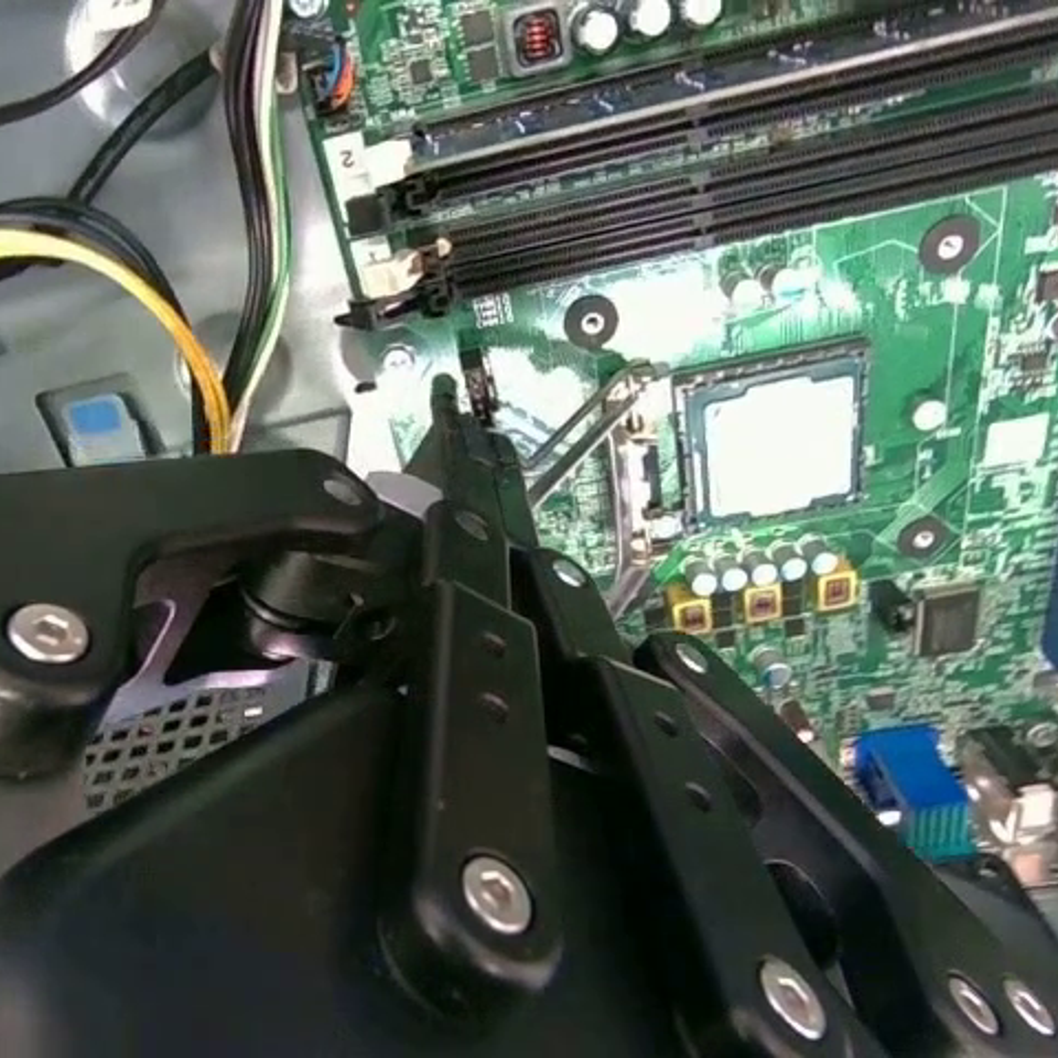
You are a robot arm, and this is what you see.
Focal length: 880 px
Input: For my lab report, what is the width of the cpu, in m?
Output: The cpu: about 0.039 metres.
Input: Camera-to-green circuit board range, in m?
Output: Depth: 0.186 metres.
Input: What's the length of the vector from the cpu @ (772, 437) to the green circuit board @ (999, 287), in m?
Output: Around 0.056 metres, point to point.
